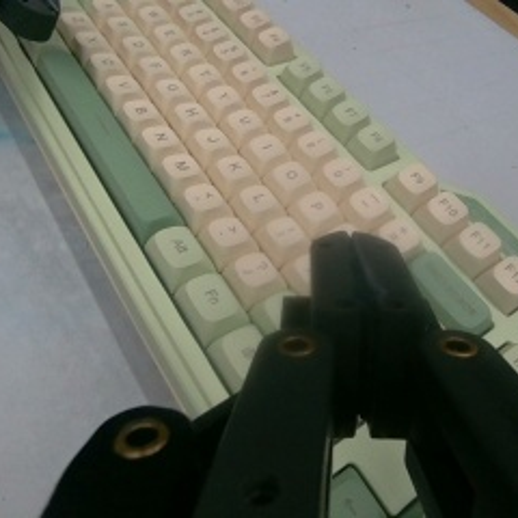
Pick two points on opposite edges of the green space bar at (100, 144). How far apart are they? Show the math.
Physical size ≈ 1.7 cm
Endpoints: (87, 153), (121, 131)
Size in pixels = √((121 − 87)² + (153 − 131)²) = 40 px
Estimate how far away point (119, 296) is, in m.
0.18
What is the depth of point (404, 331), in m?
0.08
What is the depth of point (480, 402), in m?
0.06
